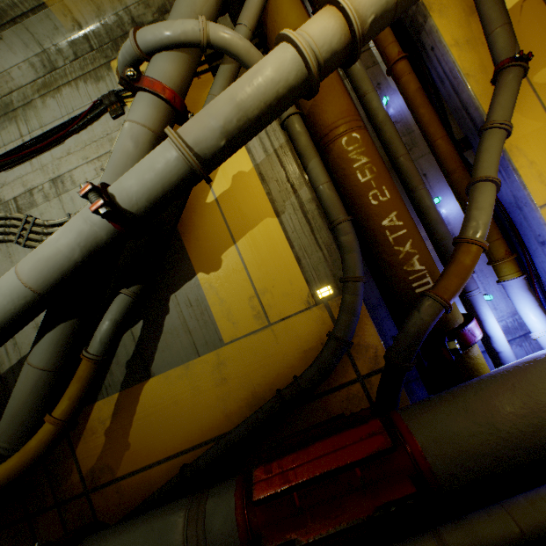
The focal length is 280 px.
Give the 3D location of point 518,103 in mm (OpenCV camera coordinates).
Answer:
(3141, -2170, 3625)

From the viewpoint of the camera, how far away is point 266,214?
12.5ft

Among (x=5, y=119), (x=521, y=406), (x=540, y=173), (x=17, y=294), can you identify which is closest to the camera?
(x=521, y=406)

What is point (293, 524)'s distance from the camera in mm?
2217

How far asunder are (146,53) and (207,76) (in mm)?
927

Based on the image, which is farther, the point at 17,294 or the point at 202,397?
the point at 202,397

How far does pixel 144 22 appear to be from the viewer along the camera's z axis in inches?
166

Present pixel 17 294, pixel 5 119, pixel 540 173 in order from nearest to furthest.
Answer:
pixel 17 294 → pixel 540 173 → pixel 5 119

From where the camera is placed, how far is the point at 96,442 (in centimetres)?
377

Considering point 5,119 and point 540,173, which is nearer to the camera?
point 540,173

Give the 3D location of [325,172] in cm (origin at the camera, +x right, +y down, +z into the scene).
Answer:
(66, -125, 354)

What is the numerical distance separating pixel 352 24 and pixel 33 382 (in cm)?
494

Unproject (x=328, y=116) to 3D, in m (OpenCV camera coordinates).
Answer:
(0.70, -1.98, 3.59)

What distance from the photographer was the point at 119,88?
164 inches

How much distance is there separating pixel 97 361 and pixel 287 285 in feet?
7.77

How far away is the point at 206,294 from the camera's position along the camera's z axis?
3.79m

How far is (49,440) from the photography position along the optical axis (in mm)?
2882

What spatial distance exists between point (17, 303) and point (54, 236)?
2.50 feet

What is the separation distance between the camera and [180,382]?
12.2ft

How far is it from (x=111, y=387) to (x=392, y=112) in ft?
18.4

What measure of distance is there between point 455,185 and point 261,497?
4.16m

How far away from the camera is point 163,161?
8.84ft

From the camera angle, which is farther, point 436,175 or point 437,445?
point 436,175
